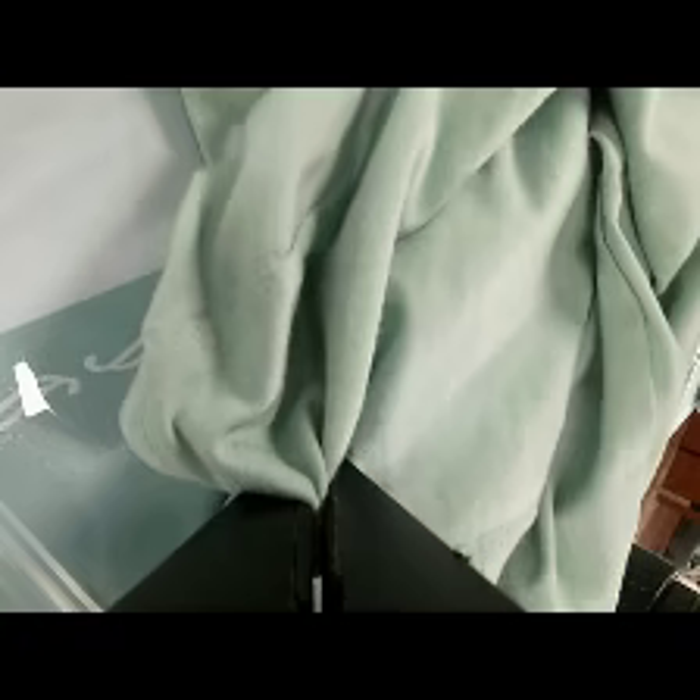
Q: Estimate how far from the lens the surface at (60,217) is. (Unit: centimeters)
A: 15.2 cm
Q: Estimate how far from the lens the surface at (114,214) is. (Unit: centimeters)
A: 15.8 cm
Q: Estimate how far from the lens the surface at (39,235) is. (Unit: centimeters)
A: 15.0 cm
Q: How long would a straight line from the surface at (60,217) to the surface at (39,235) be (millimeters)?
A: 6 mm
